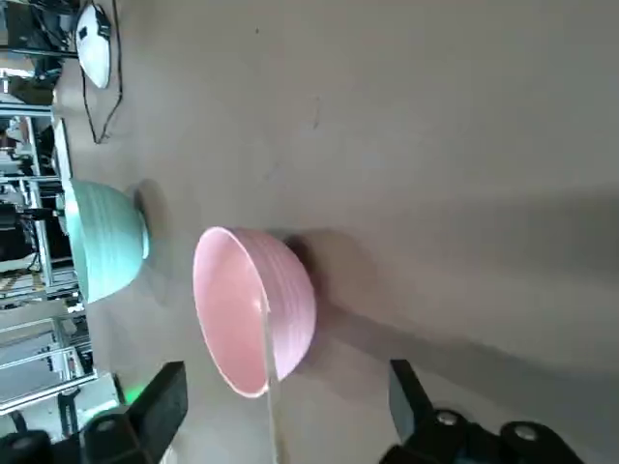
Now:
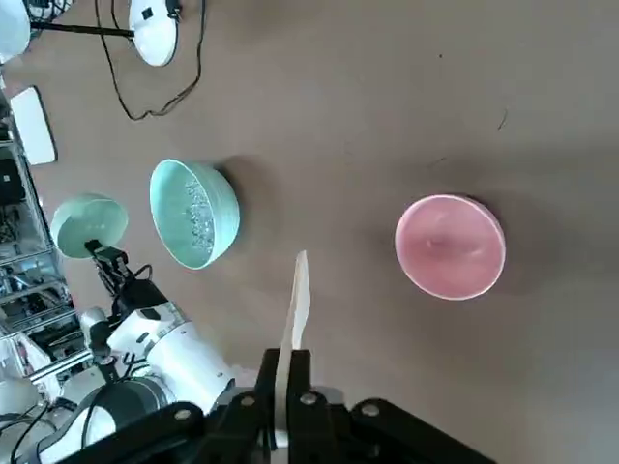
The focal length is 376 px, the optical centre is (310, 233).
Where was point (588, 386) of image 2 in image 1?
out of view
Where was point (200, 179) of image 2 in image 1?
[82, 204]
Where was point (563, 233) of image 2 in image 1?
[395, 306]
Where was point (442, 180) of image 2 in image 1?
[271, 208]
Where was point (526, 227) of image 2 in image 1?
[354, 289]
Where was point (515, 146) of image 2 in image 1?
[331, 154]
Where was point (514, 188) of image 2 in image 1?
[335, 224]
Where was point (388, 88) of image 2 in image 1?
[223, 85]
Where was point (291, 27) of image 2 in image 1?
[163, 27]
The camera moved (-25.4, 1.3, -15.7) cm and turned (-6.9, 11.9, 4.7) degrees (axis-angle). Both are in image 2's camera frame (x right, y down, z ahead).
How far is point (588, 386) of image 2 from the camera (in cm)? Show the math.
In image 1: out of view, so can't triangulate
Depth by eye ≈ 40.6 cm
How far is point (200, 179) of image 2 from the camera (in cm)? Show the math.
In image 1: (82, 204)
Lens distortion: small
Corrected for the turn = (82, 204) rotated by (6.9, -11.9, -4.7) degrees = (-51, 175)
Shift in x = -51 − 200 = -251 px
Pixels from centre = -51 − 310 = -361 px
Depth = (focal length × move right − pixels from centre × move ahead) / shift = (376 × (-25.4) − (-361) × (-15.7)) / (-251) = (-9550.4 − 5667.7) / (-251) = -15218.1 / (-251) = 60.6 cm
